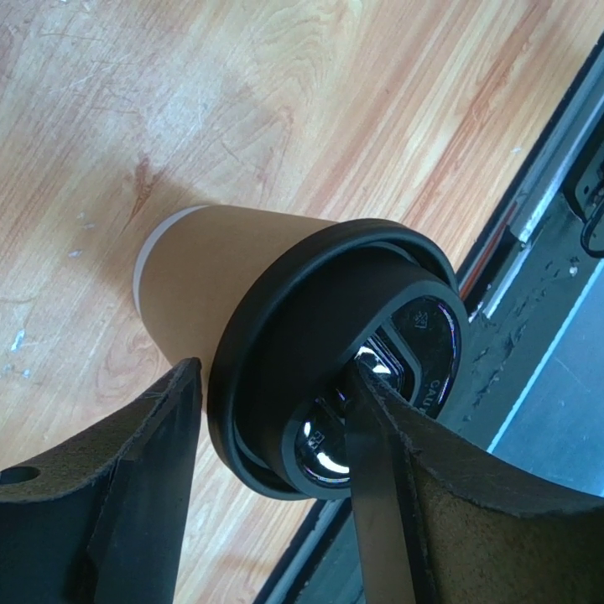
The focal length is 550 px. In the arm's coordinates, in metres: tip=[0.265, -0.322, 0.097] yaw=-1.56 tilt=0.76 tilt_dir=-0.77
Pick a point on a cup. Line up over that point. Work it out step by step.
Cup: at (214, 271)
Where the gripper would land: (270, 376)
Offset right in the picture ≈ -0.003 m
Offset up in the picture ≈ 0.023 m
Picture right, in the arm's axes = (cos(yaw), sin(yaw)) = (cos(-1.56), sin(-1.56)) = (0.011, -1.000)
Picture up, in the arm's axes = (-sin(yaw), cos(yaw)) = (1.000, 0.011)
Move = offset right · picture right + offset up · picture up = -0.003 · (0.011, -1.000) + 0.023 · (1.000, 0.011) = (0.023, 0.003) m
New position = tip + move = (0.265, -0.322) + (0.023, 0.003) = (0.288, -0.319) m
Distance to move = √(0.023² + 0.003²) = 0.023 m
Lined up before moving (within 0.02 m)? 0.023 ≥ 0.02, so no
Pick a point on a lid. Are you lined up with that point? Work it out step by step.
Lid: at (333, 352)
Where the gripper would land: (270, 376)
Offset right in the picture ≈ 0.004 m
Offset up in the picture ≈ 0.014 m
Picture right, in the arm's axes = (cos(yaw), sin(yaw)) = (cos(-1.56), sin(-1.56)) = (0.011, -1.000)
Picture up, in the arm's axes = (-sin(yaw), cos(yaw)) = (1.000, 0.011)
Move = offset right · picture right + offset up · picture up = 0.004 · (0.011, -1.000) + 0.014 · (1.000, 0.011) = (0.014, -0.004) m
New position = tip + move = (0.265, -0.322) + (0.014, -0.004) = (0.279, -0.326) m
Distance to move = √(0.014² + (-0.004)²) = 0.015 m
Lined up (within 0.02 m)? 0.015 < 0.02, so yes
